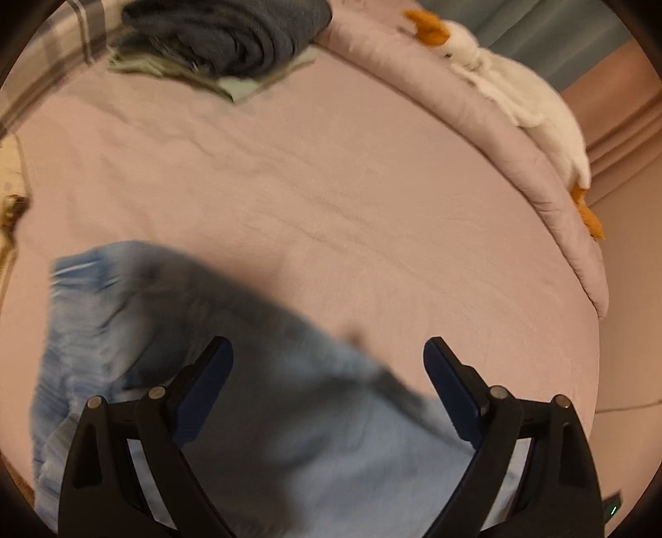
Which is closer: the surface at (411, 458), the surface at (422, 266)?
surface at (411, 458)
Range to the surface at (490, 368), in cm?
21.4
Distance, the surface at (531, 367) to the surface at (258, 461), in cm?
34.3
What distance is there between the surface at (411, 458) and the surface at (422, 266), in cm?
16.6
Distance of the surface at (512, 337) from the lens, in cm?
24.5
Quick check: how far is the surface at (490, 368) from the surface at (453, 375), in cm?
19.4
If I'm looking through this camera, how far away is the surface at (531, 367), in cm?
24.8
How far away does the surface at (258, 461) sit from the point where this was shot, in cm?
11.4
